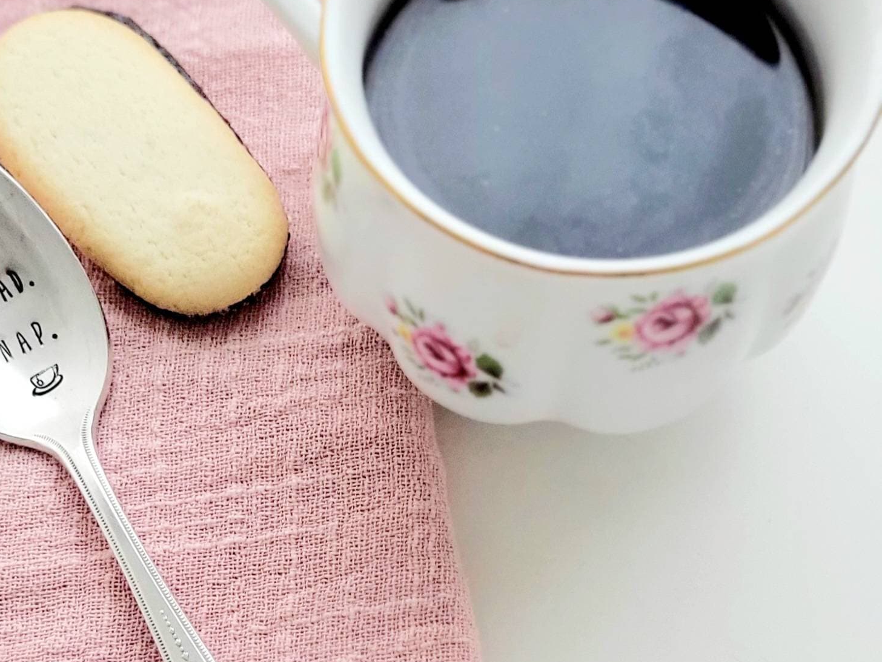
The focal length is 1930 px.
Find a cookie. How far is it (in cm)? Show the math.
Location: (131, 159)
Edges: (6, 32), (257, 288)
Size in pixels = √((257 - 6)² + (288 - 32)²) = 359 px
Physical size ≈ 5.8 cm
Depth = focal length × physical size / size in pixels = 1930 × 5.8 / 359 = 31.2 cm
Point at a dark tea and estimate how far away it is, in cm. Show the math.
Location: (594, 87)
Edges: (368, 56), (816, 119)
Size in pixels = √((816 - 368)² + (119 - 56)²) = 452 px
Physical size ≈ 6.4 cm
Depth = focal length × physical size / size in pixels = 1930 × 6.4 / 452 = 27.3 cm
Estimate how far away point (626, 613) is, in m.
0.303
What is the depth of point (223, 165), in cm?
30.9
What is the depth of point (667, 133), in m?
0.267
